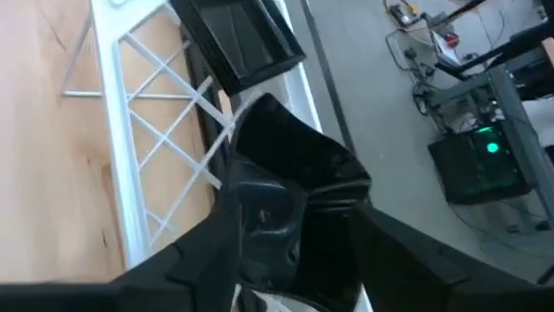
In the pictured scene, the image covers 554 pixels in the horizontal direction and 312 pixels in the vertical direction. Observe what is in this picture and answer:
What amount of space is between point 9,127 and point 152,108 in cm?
11.8

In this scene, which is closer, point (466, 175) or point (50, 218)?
point (50, 218)

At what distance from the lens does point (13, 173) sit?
24.4 centimetres

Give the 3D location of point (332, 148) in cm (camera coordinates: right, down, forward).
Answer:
(2.5, -0.4, 15.3)

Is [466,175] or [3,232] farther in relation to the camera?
[466,175]

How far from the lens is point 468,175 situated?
2424mm

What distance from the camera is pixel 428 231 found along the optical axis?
2.206 m

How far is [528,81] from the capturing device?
2439mm

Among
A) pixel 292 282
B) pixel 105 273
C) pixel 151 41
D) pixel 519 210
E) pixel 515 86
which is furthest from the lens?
pixel 519 210

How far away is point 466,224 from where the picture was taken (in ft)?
8.316

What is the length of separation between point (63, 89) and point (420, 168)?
246.5 centimetres

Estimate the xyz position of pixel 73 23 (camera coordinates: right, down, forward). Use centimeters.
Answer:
(-19.4, -12.6, 30.9)

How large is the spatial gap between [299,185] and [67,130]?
0.754 feet

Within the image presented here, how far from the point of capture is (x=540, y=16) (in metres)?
2.621

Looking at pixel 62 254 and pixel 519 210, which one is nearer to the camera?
pixel 62 254

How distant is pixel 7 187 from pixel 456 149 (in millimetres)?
2721

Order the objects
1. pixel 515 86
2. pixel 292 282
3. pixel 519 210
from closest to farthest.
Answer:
1. pixel 292 282
2. pixel 515 86
3. pixel 519 210

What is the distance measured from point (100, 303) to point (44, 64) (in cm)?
32.3

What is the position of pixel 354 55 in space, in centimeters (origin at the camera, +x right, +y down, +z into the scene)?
(56.0, -73.2, 245.4)

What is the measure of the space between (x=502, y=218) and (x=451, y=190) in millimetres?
736

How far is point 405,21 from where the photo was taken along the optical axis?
10.356 feet

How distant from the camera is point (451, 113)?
9.401ft

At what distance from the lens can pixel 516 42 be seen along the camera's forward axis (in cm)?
269.9
